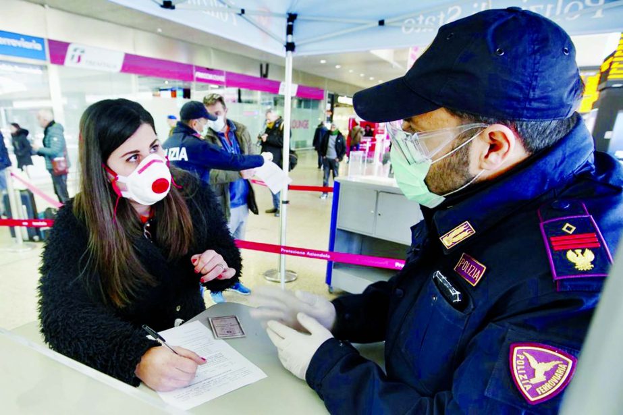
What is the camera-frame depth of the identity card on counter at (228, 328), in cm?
113.9
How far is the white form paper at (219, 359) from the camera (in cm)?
94.3
